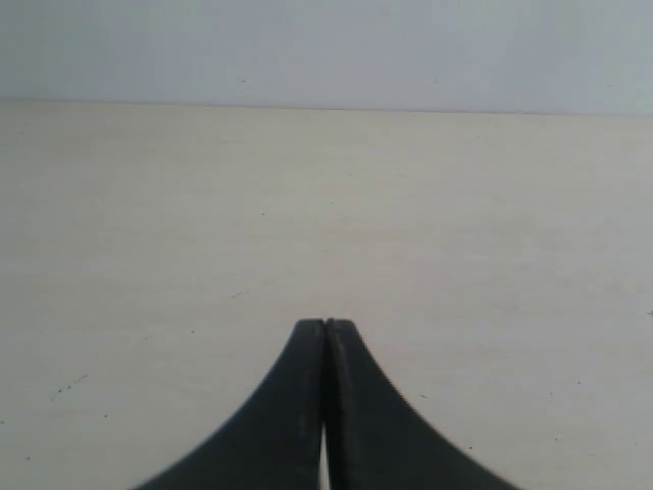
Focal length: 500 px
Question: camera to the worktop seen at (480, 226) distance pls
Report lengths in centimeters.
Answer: Roughly 47 cm from the viewpoint.

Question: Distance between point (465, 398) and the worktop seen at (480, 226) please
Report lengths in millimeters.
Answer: Around 195 mm, point to point.

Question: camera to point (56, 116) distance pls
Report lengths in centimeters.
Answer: Somewhere near 60 cm.

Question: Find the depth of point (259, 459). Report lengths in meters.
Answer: Estimated at 0.06 m.

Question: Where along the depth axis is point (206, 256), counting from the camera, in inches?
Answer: Estimated at 16 in.

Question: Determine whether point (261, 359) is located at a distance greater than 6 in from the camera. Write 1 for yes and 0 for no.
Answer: 1

